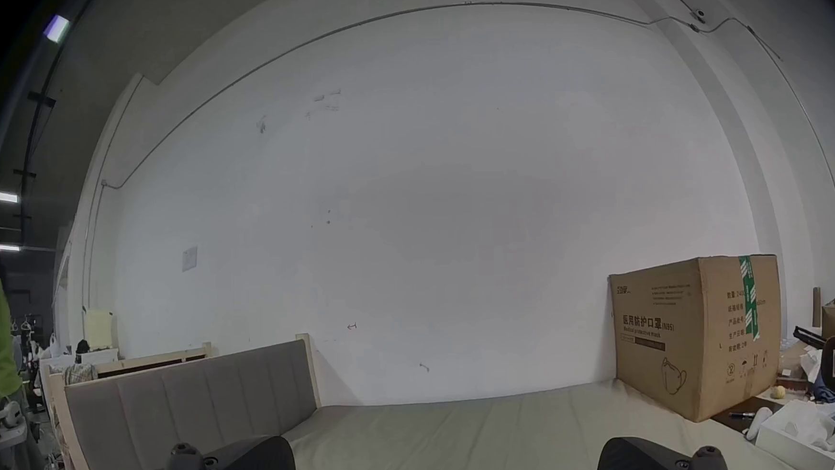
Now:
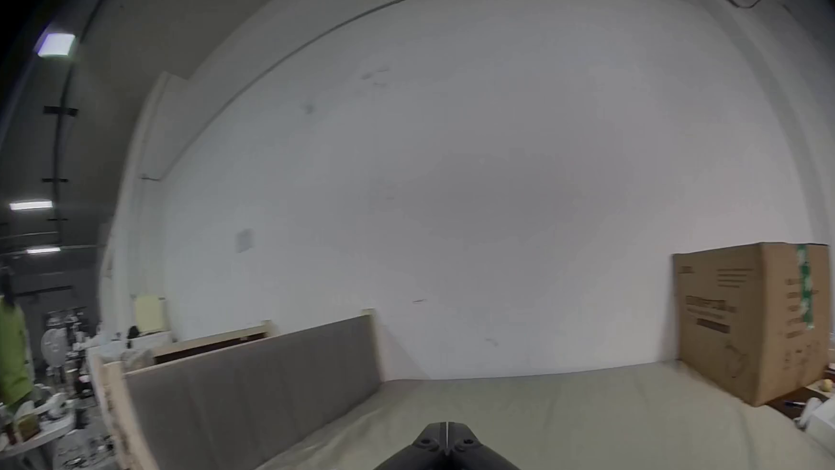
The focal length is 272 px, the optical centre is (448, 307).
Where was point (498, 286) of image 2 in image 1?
[429, 312]
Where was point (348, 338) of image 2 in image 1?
[280, 363]
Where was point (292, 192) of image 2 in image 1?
[237, 212]
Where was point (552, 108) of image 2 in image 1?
[491, 134]
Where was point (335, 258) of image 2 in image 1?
[273, 281]
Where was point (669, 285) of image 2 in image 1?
[606, 306]
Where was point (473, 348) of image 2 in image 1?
[405, 374]
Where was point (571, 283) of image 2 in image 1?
[502, 307]
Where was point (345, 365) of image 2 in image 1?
[277, 390]
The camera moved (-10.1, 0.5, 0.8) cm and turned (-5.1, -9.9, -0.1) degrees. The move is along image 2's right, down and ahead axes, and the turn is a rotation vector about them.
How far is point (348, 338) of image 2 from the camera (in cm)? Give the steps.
In image 1: (280, 363)
Lens distortion: too large to triangulate
Depth by eye ≈ 113.9 cm
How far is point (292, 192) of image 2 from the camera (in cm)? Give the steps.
In image 1: (237, 212)
Lens distortion: too large to triangulate
Depth by eye ≈ 149.6 cm
